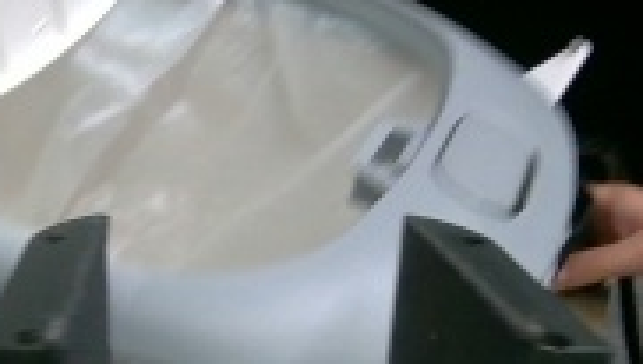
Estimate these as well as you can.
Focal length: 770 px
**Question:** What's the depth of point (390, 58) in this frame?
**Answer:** Around 292 millimetres.

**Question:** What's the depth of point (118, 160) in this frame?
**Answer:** Around 312 millimetres.

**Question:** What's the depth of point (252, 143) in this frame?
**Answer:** Around 313 millimetres.

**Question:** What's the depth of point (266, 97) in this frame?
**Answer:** Around 311 millimetres.

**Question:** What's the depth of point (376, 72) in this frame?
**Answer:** Around 294 millimetres.

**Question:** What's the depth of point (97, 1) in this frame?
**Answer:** Around 288 millimetres.

